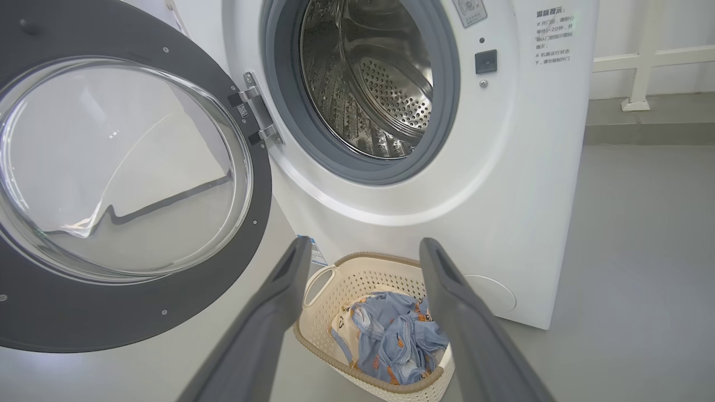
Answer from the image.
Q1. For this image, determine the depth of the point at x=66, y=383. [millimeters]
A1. 705 mm

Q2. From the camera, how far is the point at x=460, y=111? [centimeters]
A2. 34.8 cm

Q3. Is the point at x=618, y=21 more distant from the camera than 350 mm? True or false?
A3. true

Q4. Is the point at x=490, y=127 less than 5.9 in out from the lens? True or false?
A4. false

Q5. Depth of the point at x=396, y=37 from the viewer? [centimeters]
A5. 65.3 cm

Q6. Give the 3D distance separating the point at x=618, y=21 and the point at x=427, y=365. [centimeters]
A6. 118.1 cm

